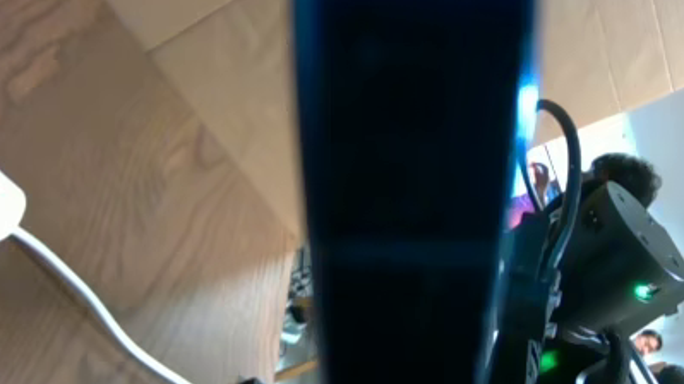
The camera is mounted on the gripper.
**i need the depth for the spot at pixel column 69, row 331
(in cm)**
About 51.0 cm.

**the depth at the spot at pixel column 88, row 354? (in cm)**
About 51.7 cm.

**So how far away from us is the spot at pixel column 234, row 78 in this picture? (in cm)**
About 86.3 cm.

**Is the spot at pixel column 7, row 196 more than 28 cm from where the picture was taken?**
Yes.

